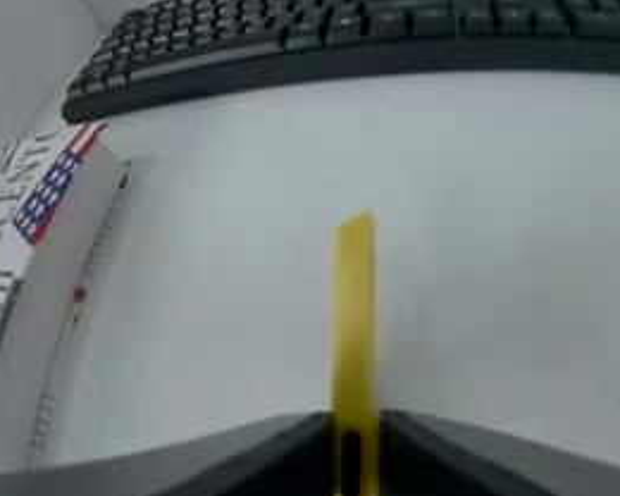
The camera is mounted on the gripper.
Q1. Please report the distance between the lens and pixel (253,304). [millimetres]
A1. Approximately 142 mm.

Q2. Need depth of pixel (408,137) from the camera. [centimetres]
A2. Close to 15.6 cm.

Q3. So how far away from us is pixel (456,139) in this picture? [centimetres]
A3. Somewhere near 14.8 cm.

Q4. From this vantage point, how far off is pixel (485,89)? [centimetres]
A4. Approximately 15.6 cm.

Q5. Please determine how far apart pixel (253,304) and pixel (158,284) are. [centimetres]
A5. It comes to 5.1 cm.

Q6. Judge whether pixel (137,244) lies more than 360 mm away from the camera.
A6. No

